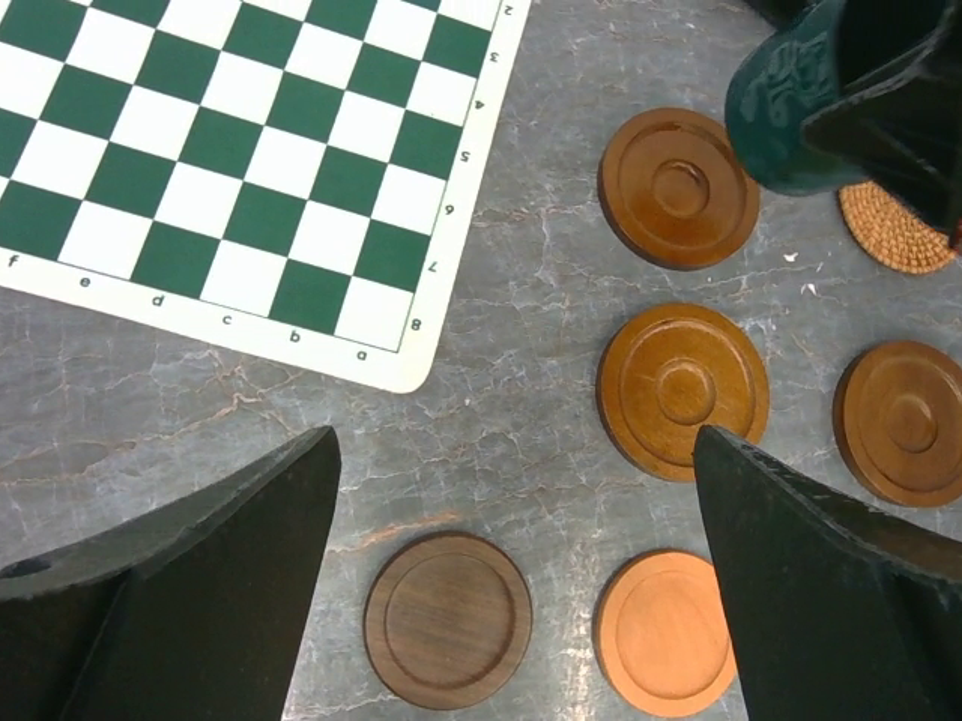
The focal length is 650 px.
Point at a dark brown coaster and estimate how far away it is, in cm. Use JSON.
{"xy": [450, 601], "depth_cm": 34.6}
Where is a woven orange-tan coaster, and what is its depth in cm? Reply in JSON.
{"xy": [896, 239], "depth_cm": 45.2}
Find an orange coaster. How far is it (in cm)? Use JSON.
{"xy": [662, 639], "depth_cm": 36.7}
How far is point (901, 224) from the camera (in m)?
0.455
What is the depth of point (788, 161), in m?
0.322
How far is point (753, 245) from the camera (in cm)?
43.3
